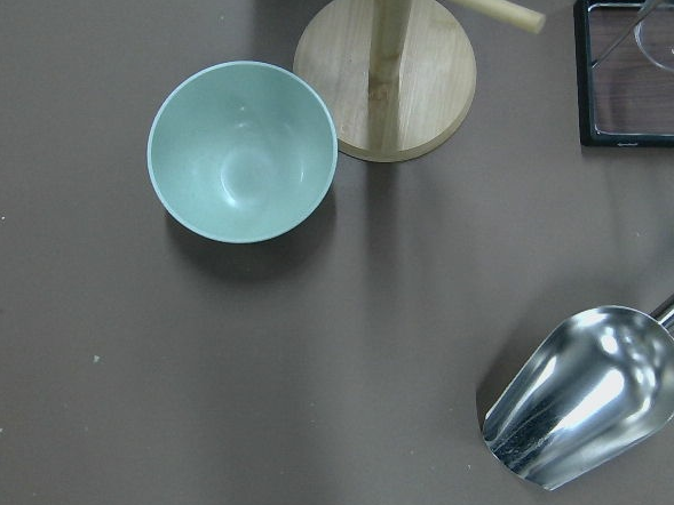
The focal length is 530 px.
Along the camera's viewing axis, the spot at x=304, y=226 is 426 mm out.
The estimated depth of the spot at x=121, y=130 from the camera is 441 mm.
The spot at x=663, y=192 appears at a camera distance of 425 mm.
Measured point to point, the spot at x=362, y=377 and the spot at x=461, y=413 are 80 mm apart.
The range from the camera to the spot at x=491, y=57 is 445 mm.
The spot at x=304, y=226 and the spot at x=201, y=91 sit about 128 mm from each other.
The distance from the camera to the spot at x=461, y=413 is 402 mm.
